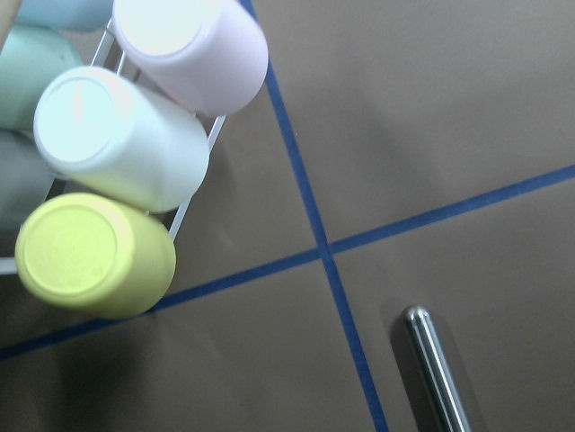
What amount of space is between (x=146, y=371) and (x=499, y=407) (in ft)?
0.929

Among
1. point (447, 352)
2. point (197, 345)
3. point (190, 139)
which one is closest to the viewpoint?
point (190, 139)

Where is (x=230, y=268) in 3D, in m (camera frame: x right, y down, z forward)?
(-0.048, 0.042, 0.352)

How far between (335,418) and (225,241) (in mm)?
167

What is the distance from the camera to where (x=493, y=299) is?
0.324 m

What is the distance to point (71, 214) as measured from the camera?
0.207 meters

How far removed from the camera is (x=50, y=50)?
0.270 meters

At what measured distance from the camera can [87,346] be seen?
1.186 feet

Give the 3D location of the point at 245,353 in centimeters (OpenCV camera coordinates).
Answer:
(-3.5, 11.1, 34.4)

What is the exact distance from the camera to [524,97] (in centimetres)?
33.3

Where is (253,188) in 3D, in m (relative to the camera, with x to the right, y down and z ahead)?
(-0.029, -0.025, 0.355)

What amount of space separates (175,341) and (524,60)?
0.367 m

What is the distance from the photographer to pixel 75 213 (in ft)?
0.679

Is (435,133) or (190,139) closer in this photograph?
(190,139)

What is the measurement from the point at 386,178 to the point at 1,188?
11.04 inches

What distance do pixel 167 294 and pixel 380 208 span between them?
0.193 metres

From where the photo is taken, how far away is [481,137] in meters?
0.335

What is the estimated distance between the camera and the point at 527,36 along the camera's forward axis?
0.336m

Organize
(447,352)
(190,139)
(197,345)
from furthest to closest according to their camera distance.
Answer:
(197,345)
(447,352)
(190,139)

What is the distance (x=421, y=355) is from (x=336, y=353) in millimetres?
65

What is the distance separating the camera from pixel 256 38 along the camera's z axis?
10.03 inches

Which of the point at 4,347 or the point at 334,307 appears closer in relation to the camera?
the point at 334,307
